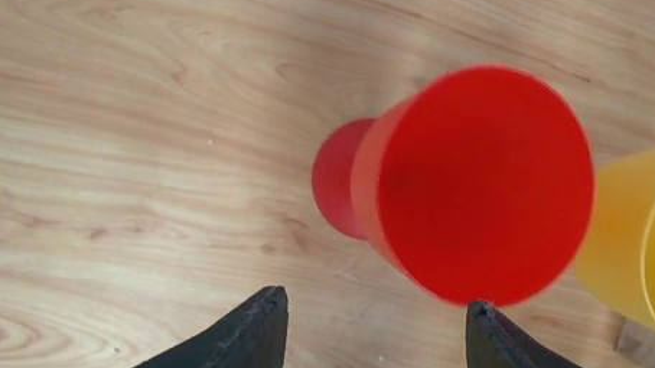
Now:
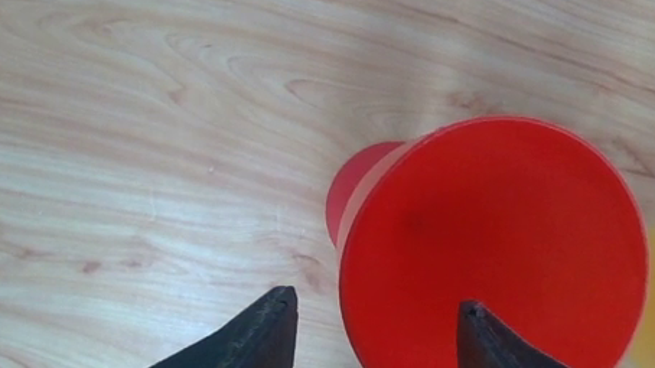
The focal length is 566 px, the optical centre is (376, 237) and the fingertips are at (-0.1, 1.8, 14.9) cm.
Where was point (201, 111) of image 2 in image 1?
[199, 91]
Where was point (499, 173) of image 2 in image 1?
[479, 121]
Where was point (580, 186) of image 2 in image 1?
[543, 126]
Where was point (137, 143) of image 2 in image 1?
[141, 119]
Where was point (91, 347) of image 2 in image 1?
[97, 308]
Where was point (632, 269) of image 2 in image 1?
[583, 198]
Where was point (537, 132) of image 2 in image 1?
[514, 80]
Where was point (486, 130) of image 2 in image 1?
[474, 81]
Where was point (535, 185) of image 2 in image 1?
[508, 129]
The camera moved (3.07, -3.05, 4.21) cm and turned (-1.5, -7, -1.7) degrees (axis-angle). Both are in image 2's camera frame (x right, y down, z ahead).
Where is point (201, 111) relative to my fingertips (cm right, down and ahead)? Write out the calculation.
Same point in image 1: (199, 91)
Lens distortion: small
Corrected for the turn = (199, 91) rotated by (1.5, 7, 1.7) degrees = (276, 76)
Shift in x = 276 − 201 = 75 px
Pixels from centre = 276 − 376 = -100 px
Depth = (focal length × move right − pixels from centre × move ahead) / shift = (566 × 3.07 − (-100) × 4.21) / 75 = (1737.62 − (-421)) / 75 = 2158.62 / 75 = 28.8 cm
Right of the camera = (x − centre x) × depth / focal length = (201 − 376) × 28.8 / 566 = -8.9 cm
Down from the camera = (y − centre y) × depth / focal length = (111 − 237) × 28.8 / 566 = -6.4 cm
Offset = (right, down, depth) − fingertips = (-8.9, -6.4, 28.8) − (-0.1, 1.8, 14.9) = (-8.8, -8.2, 13.9) cm
If I closed now, would that point be between the fingertips? no
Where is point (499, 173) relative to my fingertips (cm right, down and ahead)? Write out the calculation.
Same point in image 1: (479, 121)
Lens distortion: small
Corrected for the turn = (479, 121) rotated by (1.5, 7, 1.7) degrees = (557, 106)
Shift in y = 106 − 173 = -67 px
Pixels from centre = 106 − 237 = -131 px
Depth = (focal length × move down − pixels from centre × move ahead) / shift = (566 × (-3.05) − (-131) × 4.21) / (-67) = (-1726.3 − (-551.51)) / (-67) = -1174.79 / (-67) = 17.5 cm
Right of the camera = (x − centre x) × depth / focal length = (499 − 376) × 17.5 / 566 = 3.8 cm
Down from the camera = (y − centre y) × depth / focal length = (173 − 237) × 17.5 / 566 = -2.0 cm
Offset = (right, down, depth) − fingertips = (3.8, -2.0, 17.5) − (-0.1, 1.8, 14.9) = (3.9, -3.8, 2.6) cm
If I closed now, would that point be between the fingertips? no
